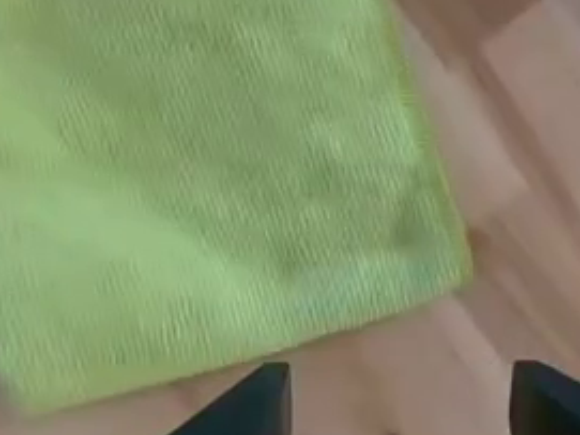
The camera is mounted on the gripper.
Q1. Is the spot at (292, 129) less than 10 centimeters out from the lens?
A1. nope

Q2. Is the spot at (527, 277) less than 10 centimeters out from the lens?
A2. nope

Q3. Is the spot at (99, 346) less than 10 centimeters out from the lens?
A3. nope

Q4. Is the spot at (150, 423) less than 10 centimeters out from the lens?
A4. nope

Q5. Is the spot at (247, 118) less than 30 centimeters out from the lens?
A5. yep

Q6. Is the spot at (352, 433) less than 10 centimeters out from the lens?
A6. nope

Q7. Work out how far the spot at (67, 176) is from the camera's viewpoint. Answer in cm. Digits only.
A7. 23.6

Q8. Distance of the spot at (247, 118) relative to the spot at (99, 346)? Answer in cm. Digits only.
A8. 9.0

